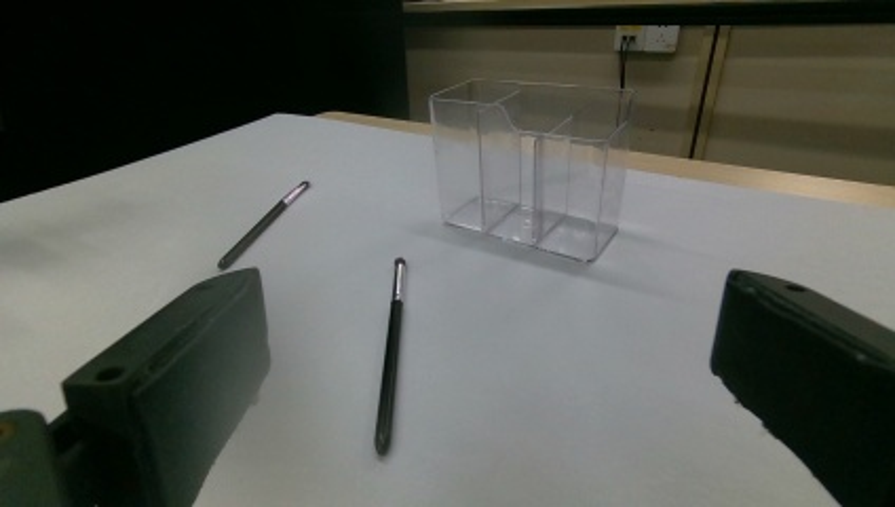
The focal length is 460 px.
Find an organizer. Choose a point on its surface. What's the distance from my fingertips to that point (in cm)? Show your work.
Where the fingertips would meet: pixel (483, 279), depth ≈ 11.2 cm
Organizer: pixel (530, 165), depth ≈ 29.5 cm
Ahead = object depth - fingertip depth = 29.5 - 11.2 = 18.3 cm
Right of the fingertips ≈ 4.5 cm
Down from the fingertips ≈ -6.2 cm
Straight-line distance = sqrt(ahead^2 + right^2 + down^2) = sqrt(18.3^2 + 4.5^2 + (-6.2)^2) = 19.8 cm
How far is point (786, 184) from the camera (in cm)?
42.4
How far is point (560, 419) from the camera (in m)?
0.207
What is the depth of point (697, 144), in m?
1.408
